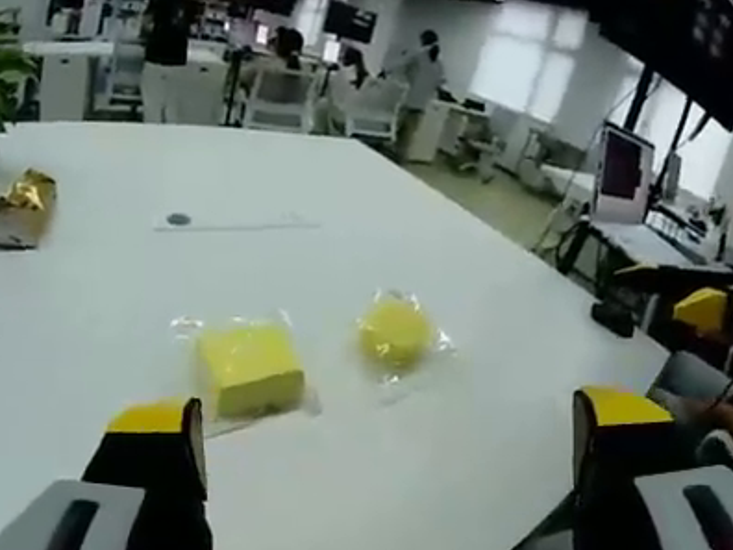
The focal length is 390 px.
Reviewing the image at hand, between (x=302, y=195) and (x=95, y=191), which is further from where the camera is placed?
(x=302, y=195)

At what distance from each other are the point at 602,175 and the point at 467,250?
396 mm

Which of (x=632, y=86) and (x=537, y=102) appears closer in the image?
(x=632, y=86)

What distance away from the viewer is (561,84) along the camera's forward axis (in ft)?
13.884

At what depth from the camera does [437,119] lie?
13.826 feet

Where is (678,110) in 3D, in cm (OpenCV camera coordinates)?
(362.8, -177.2, 317.0)

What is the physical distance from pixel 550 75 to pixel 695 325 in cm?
540.5

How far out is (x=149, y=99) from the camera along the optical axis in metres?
2.343

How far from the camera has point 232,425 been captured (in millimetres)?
316

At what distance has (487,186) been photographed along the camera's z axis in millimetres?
4465

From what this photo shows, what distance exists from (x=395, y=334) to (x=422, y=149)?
420.9 centimetres

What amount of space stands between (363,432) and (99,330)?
29.0cm

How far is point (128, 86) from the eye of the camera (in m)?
2.370

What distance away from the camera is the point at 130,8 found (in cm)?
366.6

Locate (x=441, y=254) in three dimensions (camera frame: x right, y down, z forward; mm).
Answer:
(138, -37, 716)

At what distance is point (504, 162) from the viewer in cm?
479.7

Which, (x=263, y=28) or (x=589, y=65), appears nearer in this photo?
(x=263, y=28)

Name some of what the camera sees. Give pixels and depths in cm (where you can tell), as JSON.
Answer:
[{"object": "gold packet", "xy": [19, 210]}, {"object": "square block", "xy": [248, 369], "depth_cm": 32.6}, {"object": "round block", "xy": [395, 328], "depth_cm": 43.6}]
